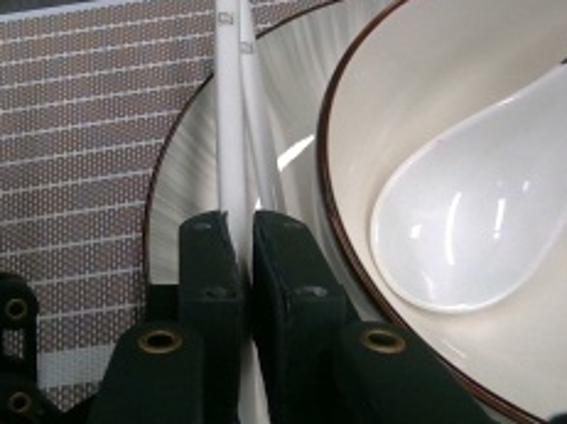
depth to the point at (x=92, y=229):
18 cm
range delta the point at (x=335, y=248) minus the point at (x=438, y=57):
-6 cm
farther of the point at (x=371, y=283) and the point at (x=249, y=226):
the point at (x=249, y=226)
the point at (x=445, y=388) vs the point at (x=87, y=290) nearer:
the point at (x=445, y=388)
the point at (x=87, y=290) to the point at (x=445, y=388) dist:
14 cm
